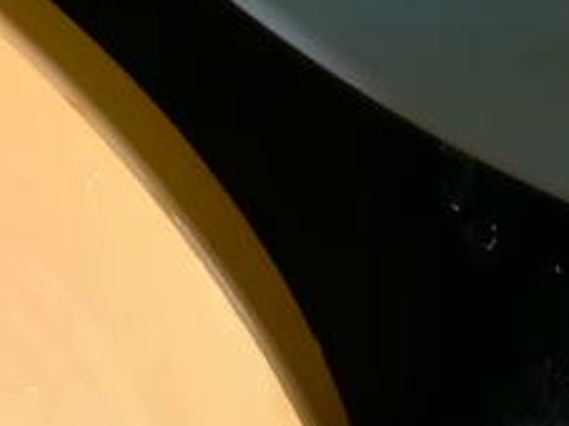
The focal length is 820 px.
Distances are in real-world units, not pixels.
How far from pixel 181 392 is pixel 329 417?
0.02m

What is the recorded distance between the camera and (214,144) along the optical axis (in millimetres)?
83

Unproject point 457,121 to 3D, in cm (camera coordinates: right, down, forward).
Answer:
(1.4, -0.7, 6.3)

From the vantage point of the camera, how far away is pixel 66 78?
7.6 centimetres

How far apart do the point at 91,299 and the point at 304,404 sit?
0.03 metres

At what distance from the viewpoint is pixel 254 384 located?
90 millimetres

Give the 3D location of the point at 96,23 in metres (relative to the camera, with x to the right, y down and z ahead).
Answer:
(-0.018, -0.018, 0.082)

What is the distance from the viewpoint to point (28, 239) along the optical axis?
0.10 metres

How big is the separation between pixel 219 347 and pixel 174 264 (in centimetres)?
1.1

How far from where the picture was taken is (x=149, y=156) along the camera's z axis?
76mm

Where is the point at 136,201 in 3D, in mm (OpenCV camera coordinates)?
(-15, -1, 86)

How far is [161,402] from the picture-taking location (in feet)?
0.32

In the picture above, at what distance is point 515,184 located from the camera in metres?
0.08

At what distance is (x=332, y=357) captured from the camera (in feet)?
0.29

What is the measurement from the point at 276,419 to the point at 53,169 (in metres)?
0.04

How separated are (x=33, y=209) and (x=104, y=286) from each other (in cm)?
1.1

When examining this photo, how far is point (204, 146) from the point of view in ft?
0.27

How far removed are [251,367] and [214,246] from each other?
0.061 feet
